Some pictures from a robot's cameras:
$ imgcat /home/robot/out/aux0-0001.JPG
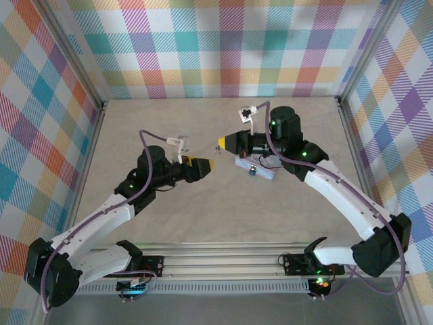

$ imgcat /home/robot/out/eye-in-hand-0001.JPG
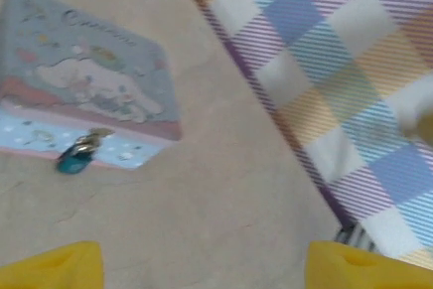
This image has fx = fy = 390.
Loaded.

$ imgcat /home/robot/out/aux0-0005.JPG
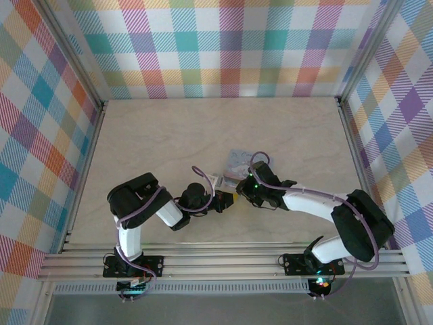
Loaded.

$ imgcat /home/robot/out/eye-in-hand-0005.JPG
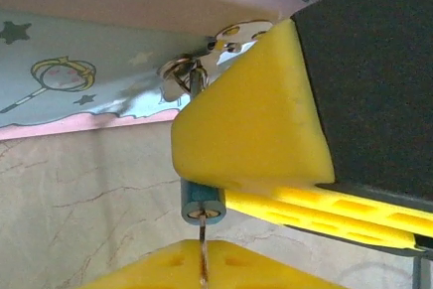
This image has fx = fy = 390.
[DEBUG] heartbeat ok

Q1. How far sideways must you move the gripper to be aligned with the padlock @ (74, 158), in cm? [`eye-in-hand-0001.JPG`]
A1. Left 11 centimeters.

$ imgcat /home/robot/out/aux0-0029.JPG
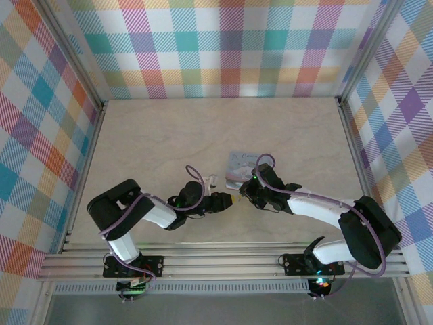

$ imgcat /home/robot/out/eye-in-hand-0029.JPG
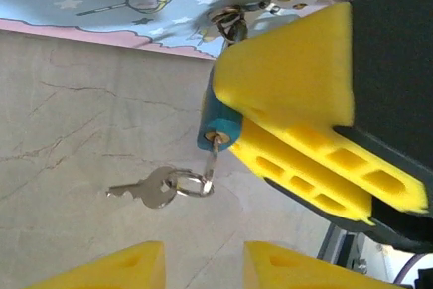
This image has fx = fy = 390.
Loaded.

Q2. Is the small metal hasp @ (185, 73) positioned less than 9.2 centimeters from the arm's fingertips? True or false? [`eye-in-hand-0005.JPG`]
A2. True.

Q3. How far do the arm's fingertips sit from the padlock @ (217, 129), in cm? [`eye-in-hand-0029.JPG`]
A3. About 4 centimeters.

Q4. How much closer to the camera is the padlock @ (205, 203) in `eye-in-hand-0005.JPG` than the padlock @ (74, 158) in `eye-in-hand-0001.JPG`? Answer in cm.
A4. 25 centimeters.

